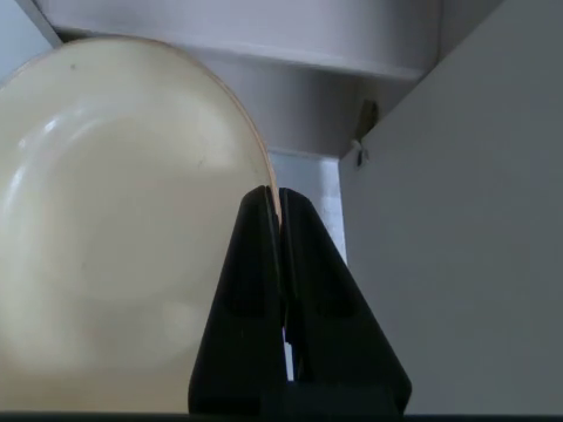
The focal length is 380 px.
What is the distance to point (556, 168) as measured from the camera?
0.233m

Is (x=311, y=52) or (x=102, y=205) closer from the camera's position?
(x=102, y=205)

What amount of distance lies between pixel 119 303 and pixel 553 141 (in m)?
0.252

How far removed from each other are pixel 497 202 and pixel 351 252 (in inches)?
13.02

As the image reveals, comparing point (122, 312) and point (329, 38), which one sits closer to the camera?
point (122, 312)

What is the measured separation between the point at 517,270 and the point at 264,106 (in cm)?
47.5

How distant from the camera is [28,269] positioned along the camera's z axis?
15.3cm

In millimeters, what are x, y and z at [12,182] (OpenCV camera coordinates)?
(-114, -12, 152)

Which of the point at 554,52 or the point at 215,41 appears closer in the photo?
the point at 554,52

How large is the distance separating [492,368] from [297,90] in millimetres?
500

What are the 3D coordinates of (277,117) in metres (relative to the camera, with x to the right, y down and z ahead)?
(-0.008, -0.158, 0.646)

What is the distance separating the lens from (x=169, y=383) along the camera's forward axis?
0.143 meters

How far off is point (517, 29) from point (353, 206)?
352mm

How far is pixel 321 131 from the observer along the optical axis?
652 mm

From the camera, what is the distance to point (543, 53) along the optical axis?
242mm

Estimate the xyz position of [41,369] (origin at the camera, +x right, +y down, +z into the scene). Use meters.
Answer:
(-0.093, 0.062, 0.141)

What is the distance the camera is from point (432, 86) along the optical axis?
0.369 meters

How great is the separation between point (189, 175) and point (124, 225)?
3.5 cm

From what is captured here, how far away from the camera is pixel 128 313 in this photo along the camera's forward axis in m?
0.154

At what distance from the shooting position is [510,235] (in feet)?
0.885

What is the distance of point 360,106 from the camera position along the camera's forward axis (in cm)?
63.1

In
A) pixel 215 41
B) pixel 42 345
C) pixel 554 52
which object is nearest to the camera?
pixel 42 345

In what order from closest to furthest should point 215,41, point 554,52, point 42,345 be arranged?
point 42,345, point 554,52, point 215,41
